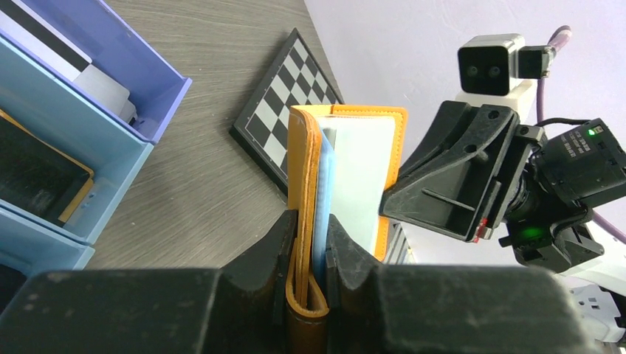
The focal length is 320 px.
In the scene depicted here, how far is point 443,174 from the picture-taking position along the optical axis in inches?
8.32

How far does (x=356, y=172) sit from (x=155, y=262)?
20.1 centimetres

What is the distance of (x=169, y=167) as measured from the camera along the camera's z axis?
0.309m

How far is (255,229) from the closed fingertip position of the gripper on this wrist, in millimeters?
247

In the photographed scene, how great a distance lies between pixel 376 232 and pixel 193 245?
0.191 m

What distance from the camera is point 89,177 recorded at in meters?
0.225

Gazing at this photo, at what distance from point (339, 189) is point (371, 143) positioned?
30 mm

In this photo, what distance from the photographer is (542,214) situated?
29.8 centimetres

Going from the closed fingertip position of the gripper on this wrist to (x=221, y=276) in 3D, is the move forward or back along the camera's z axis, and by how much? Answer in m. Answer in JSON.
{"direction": "back", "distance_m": 0.111}

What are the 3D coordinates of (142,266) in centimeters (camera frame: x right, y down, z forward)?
(-14.1, 7.3, 26.0)

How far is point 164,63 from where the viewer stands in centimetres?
24.9

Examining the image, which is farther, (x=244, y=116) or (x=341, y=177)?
(x=244, y=116)

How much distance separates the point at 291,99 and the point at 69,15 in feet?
1.016

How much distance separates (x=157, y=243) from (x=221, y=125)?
164 mm

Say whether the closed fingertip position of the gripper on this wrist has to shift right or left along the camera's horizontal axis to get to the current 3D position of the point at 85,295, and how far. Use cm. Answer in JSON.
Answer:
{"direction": "left", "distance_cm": 2.0}

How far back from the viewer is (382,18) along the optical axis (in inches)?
27.17

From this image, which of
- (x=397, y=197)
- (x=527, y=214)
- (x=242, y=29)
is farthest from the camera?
(x=242, y=29)

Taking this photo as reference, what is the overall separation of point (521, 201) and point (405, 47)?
51.3 centimetres

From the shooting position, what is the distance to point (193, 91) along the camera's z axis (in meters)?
0.363

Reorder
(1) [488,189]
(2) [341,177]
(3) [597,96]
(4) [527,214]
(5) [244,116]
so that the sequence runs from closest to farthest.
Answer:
1. (2) [341,177]
2. (1) [488,189]
3. (4) [527,214]
4. (5) [244,116]
5. (3) [597,96]

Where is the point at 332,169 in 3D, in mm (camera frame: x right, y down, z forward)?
(6, -3, 105)

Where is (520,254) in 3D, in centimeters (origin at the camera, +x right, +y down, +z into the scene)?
(20.8, 7.7, 31.5)

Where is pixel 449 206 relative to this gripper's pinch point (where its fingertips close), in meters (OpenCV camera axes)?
(0.099, 0.002, 0.074)

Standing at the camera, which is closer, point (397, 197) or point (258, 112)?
point (397, 197)

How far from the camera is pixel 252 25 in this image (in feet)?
1.674

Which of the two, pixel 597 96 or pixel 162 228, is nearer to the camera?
pixel 162 228

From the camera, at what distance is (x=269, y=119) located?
0.438 metres
